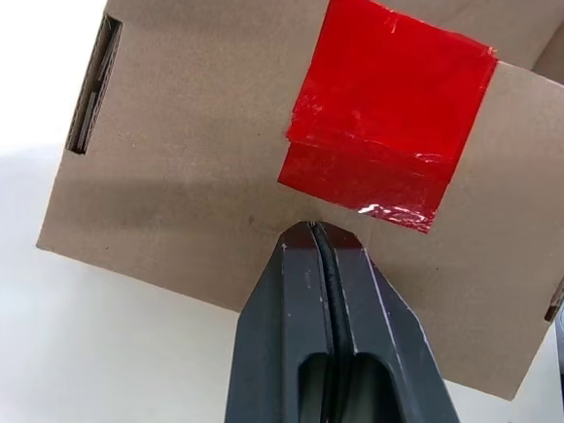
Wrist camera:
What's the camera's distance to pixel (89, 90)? 9.4 cm.
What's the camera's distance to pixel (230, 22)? 8.9 cm.
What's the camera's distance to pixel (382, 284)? 6.9 cm.
